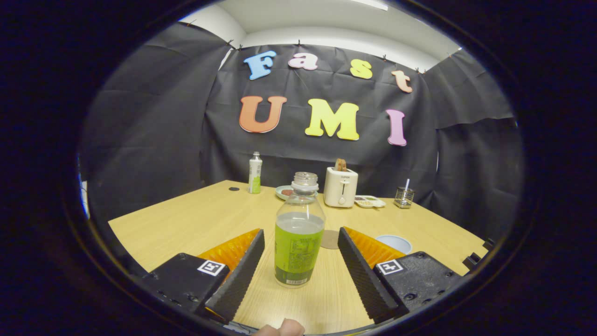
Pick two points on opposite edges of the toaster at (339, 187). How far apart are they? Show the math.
Physical size ≈ 13.8 cm
Edge pixels: (324, 185), (356, 190)
Size in the image = √((356 − 324)² + (190 − 185)²) = 32 px
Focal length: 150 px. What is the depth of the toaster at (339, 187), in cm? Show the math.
Depth = focal length × physical size / size in the image = 150 × 13.8 / 32 = 64.7 cm
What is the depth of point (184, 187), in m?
0.730
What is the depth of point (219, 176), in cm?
91.3
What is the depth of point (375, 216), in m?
0.516
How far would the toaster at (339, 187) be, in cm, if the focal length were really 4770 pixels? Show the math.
Depth = focal length × physical size / size in the image = 4770 × 13.8 / 32 = 2057.1 cm
